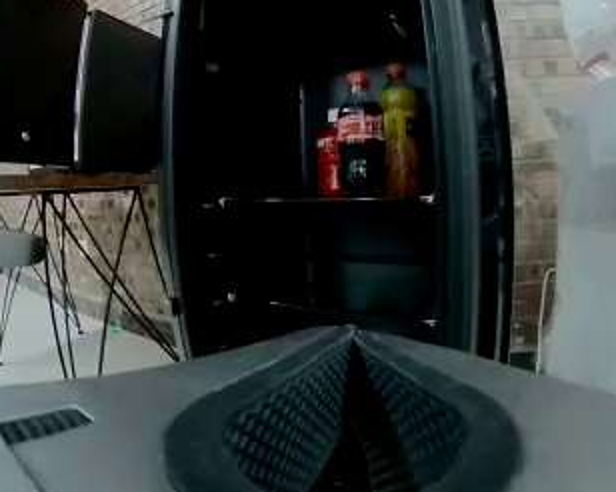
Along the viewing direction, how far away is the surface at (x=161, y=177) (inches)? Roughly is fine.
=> approximately 15 inches
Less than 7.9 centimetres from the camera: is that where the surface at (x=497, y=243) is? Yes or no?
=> no
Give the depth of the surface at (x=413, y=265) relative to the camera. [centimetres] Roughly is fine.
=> approximately 56 centimetres
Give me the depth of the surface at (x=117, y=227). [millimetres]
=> approximately 1314 millimetres
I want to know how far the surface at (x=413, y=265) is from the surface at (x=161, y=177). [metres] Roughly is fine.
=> approximately 0.45 metres
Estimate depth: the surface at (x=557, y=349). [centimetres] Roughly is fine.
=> approximately 62 centimetres
